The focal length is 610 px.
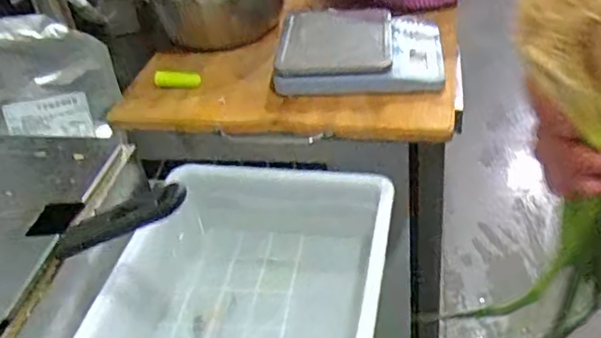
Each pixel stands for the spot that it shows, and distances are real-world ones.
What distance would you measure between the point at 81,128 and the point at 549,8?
690 mm

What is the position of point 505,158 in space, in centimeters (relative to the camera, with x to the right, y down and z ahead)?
(70.8, -3.4, 201.6)

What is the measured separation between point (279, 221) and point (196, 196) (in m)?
0.104

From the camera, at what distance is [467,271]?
154.3cm

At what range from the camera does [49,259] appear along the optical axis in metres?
0.579

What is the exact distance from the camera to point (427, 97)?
0.771 meters

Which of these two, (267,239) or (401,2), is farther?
(401,2)

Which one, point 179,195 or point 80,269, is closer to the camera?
point 179,195

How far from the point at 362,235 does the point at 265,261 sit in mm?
120

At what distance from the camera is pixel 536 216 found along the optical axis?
1683mm

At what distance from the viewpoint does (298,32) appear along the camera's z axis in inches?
32.56

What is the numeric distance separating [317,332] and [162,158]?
38.0 centimetres

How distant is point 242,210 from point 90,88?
0.859 feet

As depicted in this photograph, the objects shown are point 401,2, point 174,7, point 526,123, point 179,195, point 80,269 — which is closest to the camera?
point 179,195

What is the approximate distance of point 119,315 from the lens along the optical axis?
0.656 meters

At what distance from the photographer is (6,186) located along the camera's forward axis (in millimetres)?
663

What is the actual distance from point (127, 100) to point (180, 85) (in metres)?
0.073

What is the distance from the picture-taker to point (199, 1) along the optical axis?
33.60 inches

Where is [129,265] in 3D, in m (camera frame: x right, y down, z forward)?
(-0.172, 0.097, 0.662)

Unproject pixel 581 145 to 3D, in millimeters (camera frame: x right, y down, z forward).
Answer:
(165, -13, 338)

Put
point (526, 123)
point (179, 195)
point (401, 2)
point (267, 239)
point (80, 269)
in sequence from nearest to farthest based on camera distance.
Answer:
point (179, 195) → point (80, 269) → point (267, 239) → point (401, 2) → point (526, 123)

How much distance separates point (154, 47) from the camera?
0.994m

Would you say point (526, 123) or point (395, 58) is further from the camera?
point (526, 123)
